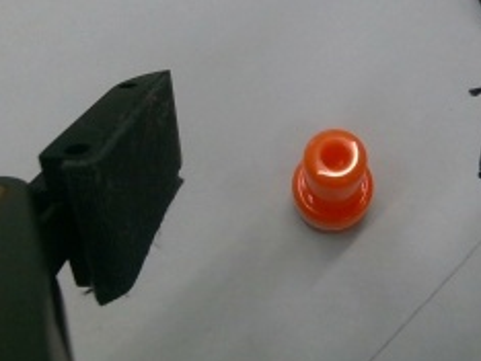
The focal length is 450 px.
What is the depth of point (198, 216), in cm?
15.2
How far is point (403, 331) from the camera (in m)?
0.135
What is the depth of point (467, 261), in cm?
14.4
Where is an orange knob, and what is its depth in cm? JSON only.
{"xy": [334, 183], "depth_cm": 12.2}
